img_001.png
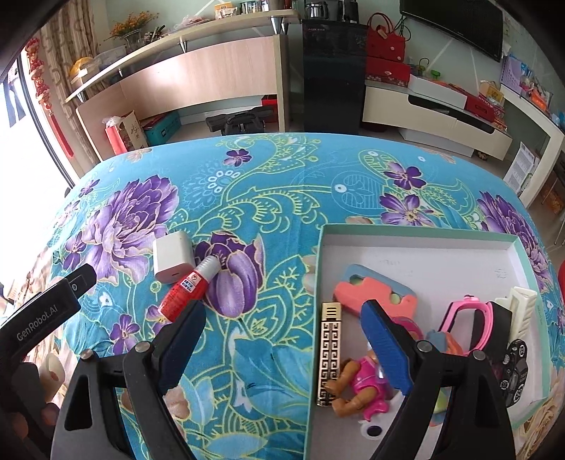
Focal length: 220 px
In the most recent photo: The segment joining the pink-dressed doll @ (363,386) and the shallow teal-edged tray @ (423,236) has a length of 160 mm.
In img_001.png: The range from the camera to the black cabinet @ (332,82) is 872 mm.
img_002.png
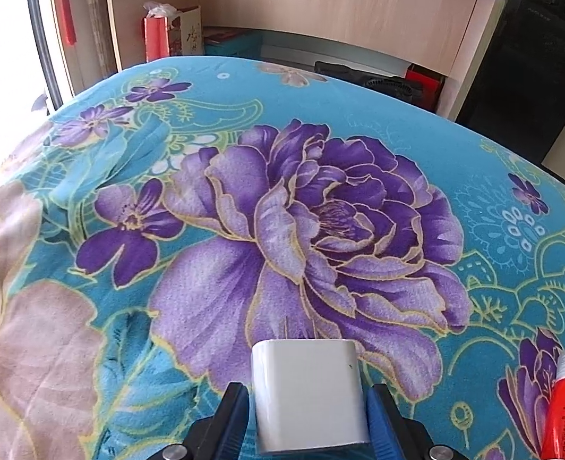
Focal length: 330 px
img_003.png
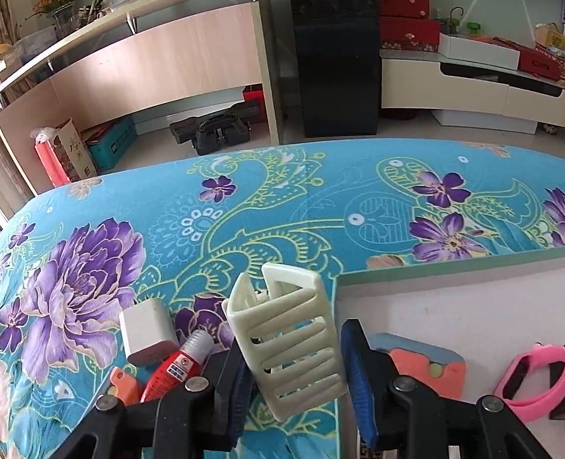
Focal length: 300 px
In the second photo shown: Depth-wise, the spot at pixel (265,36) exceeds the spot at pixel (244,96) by 1174 mm.
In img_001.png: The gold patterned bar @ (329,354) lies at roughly 136 mm from the camera.
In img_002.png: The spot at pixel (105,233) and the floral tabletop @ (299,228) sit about 114 mm from each other.
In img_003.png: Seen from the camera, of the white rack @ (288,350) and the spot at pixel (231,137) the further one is the spot at pixel (231,137).
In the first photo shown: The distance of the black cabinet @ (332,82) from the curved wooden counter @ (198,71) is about 823 mm.
